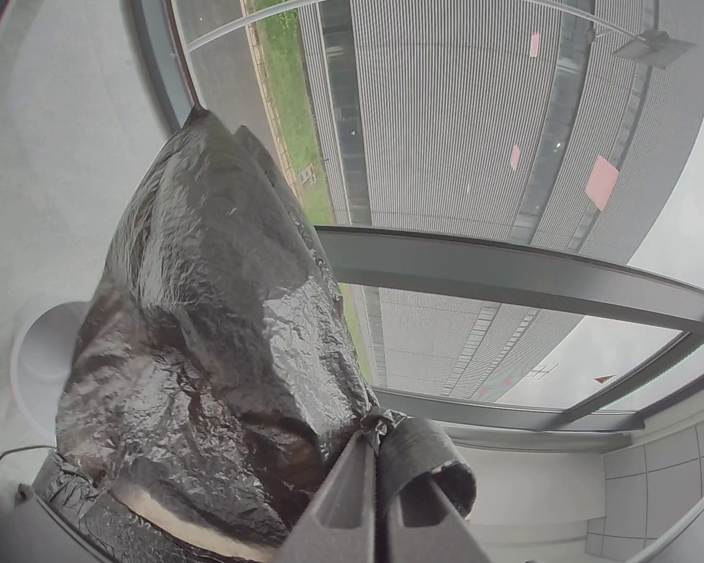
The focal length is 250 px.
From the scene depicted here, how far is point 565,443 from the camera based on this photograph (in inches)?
55.59

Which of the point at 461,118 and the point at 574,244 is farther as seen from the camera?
the point at 574,244

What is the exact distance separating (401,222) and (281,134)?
41.2 centimetres

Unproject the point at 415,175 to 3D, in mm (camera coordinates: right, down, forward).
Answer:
(161, -281, 609)

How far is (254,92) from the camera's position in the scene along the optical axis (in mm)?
516

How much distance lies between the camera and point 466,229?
2.162 feet

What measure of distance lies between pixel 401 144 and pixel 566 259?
0.572 meters

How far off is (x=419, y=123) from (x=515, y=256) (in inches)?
17.23

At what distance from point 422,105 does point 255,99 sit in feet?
1.323

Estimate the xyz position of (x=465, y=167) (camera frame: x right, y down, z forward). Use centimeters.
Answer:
(27.8, -29.1, 55.2)

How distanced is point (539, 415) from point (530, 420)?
92 millimetres

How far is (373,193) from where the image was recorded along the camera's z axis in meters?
0.684

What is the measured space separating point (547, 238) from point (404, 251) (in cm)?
44.7

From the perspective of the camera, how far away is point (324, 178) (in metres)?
0.701

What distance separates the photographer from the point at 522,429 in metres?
1.516

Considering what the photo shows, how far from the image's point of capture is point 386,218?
0.710 metres

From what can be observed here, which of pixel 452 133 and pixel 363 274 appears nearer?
pixel 452 133

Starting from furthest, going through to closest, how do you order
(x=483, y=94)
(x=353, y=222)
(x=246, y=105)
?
1. (x=353, y=222)
2. (x=246, y=105)
3. (x=483, y=94)

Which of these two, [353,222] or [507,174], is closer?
[507,174]

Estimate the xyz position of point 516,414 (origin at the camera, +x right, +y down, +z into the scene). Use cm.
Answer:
(130.3, 105.3, 154.1)

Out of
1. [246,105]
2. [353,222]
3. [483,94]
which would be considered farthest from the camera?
[353,222]

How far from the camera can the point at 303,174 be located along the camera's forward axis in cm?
69.1

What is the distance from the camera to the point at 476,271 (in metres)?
0.588
